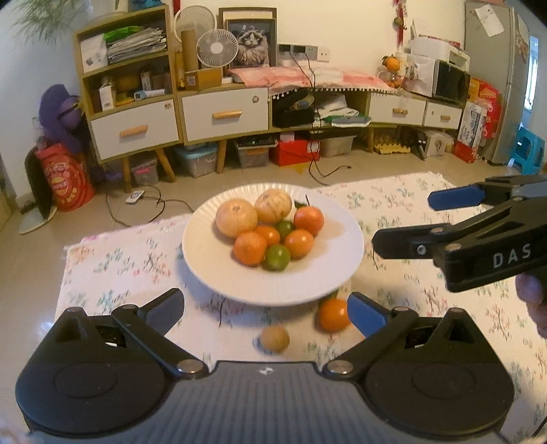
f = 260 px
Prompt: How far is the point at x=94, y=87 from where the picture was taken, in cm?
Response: ~75.6 cm

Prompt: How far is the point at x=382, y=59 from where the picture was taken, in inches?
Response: ~48.0 in

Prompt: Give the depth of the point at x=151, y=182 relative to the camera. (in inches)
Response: ~43.6 in

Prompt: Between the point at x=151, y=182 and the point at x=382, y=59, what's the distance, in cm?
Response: ~156.1 cm

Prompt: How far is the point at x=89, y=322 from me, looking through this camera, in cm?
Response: ~7.2 cm

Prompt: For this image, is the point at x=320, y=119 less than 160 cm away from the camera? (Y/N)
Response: Y

